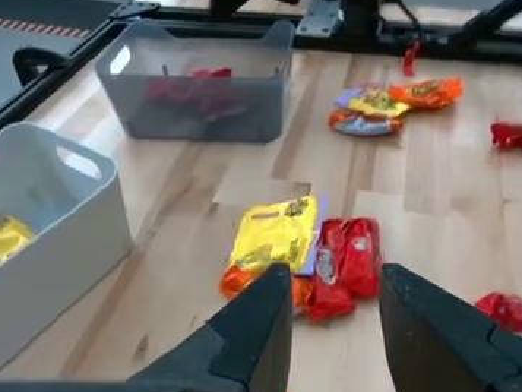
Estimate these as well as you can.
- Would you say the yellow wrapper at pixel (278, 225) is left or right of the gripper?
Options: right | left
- left
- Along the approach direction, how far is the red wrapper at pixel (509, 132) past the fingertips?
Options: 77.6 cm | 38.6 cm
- 38.6 cm
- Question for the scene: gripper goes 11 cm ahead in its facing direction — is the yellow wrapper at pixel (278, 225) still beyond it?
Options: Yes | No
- Yes
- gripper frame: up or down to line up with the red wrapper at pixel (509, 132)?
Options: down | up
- down
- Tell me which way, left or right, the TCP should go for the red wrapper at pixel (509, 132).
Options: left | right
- right
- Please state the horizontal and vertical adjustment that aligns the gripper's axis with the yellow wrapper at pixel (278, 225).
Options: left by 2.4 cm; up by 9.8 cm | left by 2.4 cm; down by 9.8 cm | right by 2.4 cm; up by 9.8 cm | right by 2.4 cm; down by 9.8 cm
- left by 2.4 cm; down by 9.8 cm
